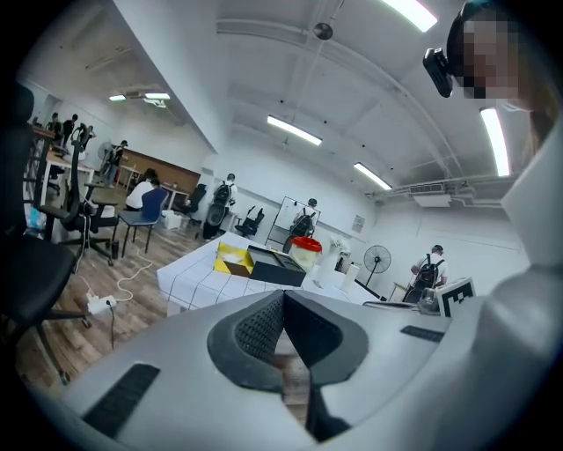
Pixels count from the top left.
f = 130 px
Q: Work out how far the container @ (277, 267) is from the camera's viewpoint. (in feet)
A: 1.7 feet
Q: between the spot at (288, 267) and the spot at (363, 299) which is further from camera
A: The spot at (363, 299)
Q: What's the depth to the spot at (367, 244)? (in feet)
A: 14.5 feet
